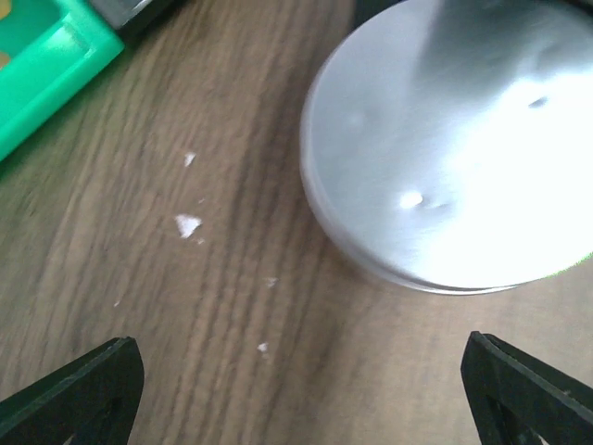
### what in-plane offset gets the end effector aligned with the round silver metal lid seen at <447, 124> in the wrist cam view
I need it in m.
0.040 meters right, then 0.055 meters up

